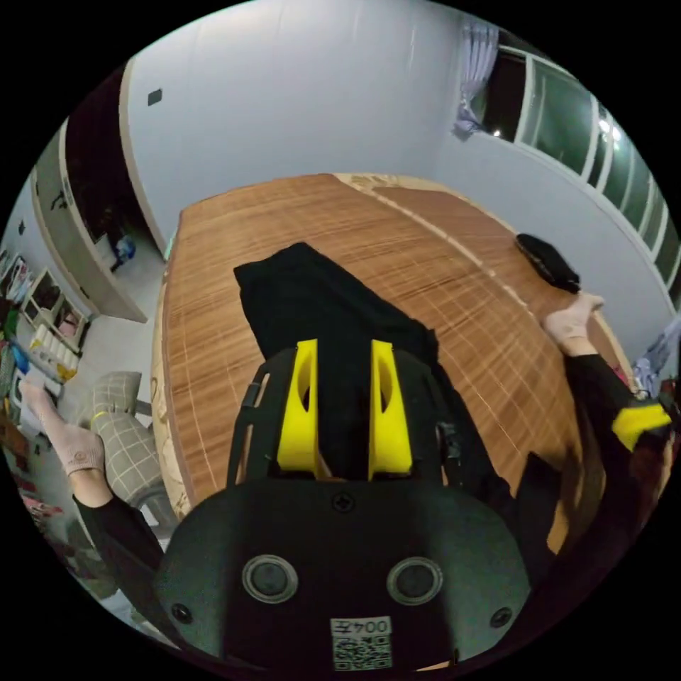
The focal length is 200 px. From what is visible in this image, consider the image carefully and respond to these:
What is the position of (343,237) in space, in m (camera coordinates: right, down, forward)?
(0.002, -0.275, 0.464)

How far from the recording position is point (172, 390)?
232mm

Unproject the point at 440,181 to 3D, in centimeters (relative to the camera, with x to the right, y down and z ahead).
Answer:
(73.9, -124.6, 109.1)

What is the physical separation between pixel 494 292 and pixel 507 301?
43 millimetres

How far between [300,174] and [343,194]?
0.379 m

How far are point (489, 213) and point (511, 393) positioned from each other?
48.94 inches

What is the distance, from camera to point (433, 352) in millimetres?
306

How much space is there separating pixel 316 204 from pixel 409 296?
500 millimetres

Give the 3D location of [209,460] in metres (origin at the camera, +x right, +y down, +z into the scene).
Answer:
(-0.167, 0.142, 0.194)

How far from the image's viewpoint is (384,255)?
17.13 inches

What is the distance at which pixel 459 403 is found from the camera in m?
0.261

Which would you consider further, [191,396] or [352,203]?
[352,203]

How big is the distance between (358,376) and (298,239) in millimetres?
381

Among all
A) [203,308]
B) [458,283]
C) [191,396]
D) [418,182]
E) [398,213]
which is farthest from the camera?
[418,182]

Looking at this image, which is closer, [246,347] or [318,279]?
[246,347]

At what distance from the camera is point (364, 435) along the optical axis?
0.725 feet

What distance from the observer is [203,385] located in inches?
9.60

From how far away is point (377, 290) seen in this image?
0.369m

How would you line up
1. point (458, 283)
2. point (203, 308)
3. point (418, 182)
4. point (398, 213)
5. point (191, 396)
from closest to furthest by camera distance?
point (191, 396)
point (203, 308)
point (458, 283)
point (398, 213)
point (418, 182)

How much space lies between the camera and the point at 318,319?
30.8 centimetres

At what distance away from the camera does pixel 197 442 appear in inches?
7.96

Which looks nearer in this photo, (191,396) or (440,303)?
(191,396)

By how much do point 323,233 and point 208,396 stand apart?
45.6 centimetres
